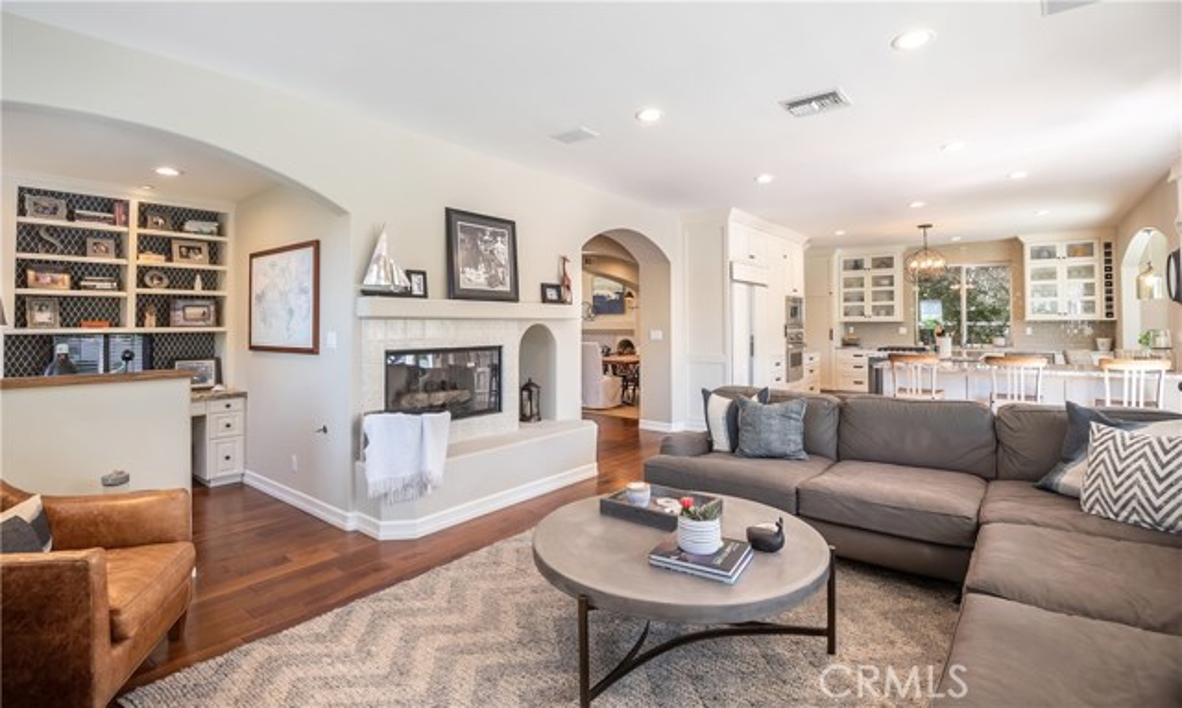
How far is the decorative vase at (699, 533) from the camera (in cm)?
198.3
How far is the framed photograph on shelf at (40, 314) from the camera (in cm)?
436.7
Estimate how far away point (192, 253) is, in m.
4.996
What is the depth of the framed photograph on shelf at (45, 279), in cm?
437.1
